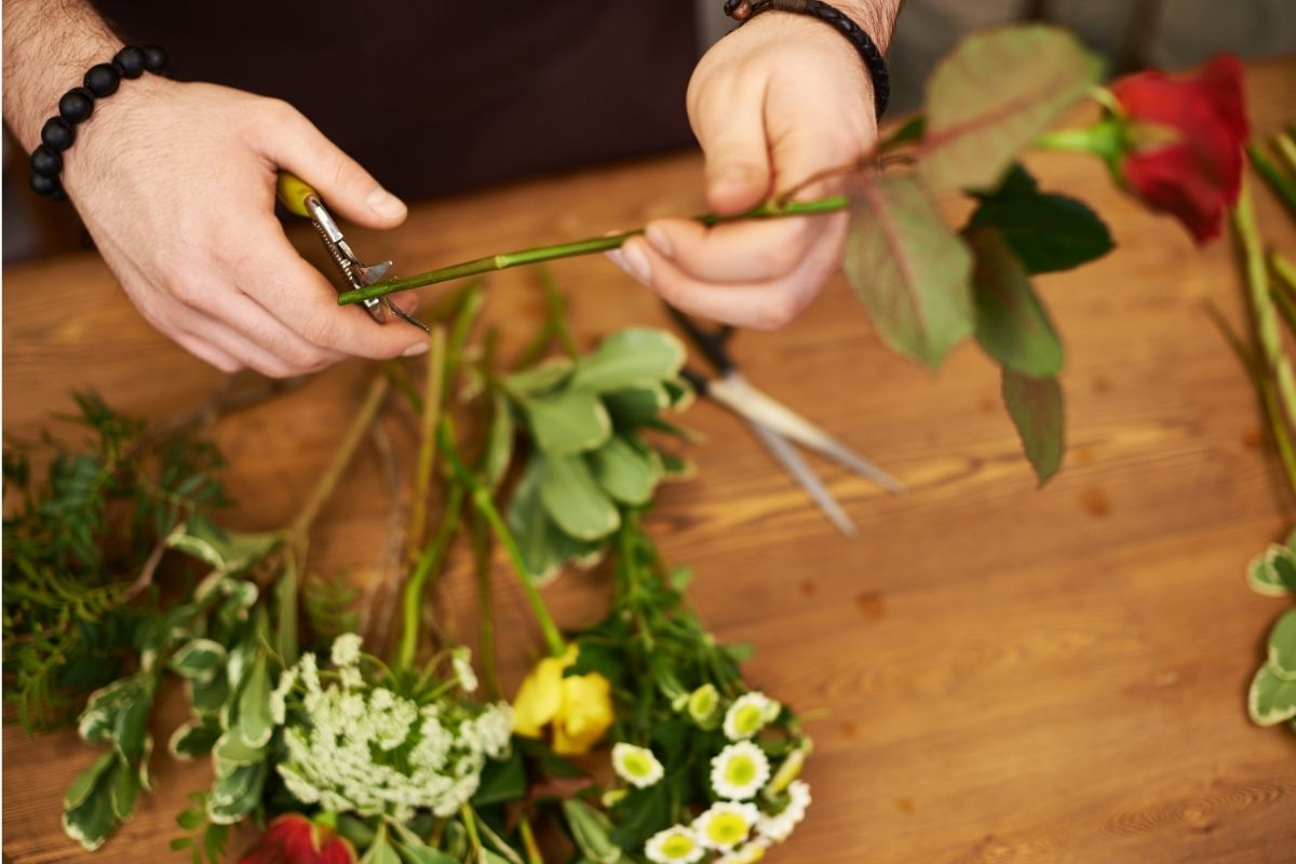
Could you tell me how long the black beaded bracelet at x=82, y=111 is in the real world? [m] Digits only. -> 0.072
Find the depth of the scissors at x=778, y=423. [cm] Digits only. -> 69.3
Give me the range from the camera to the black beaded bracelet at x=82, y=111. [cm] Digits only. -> 56.6
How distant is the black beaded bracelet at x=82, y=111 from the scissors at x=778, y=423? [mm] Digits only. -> 337
